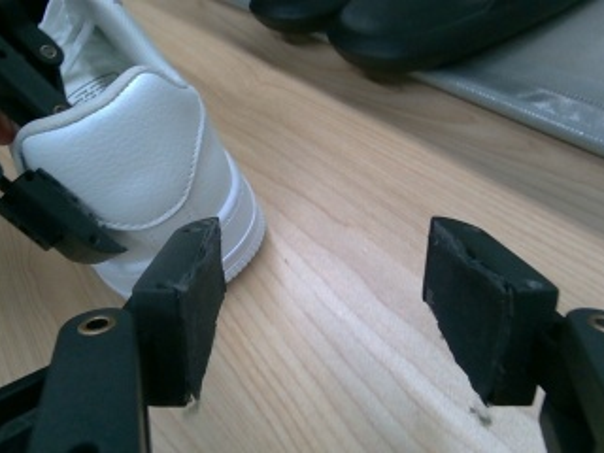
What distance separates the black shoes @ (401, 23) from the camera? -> 23.1 centimetres
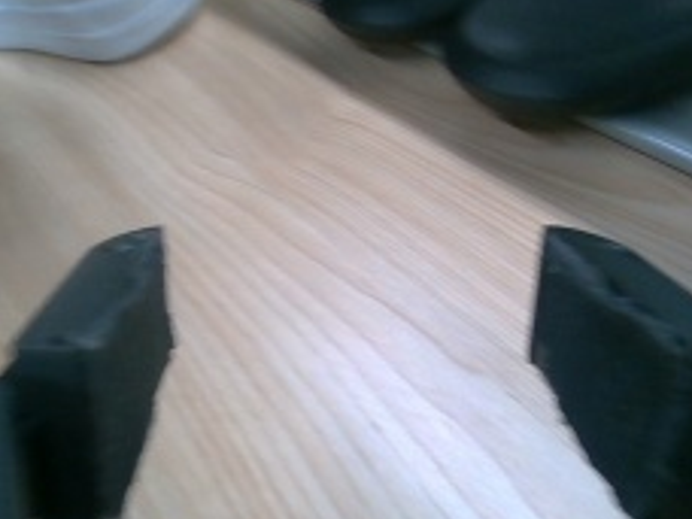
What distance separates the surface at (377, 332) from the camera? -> 22.1 centimetres
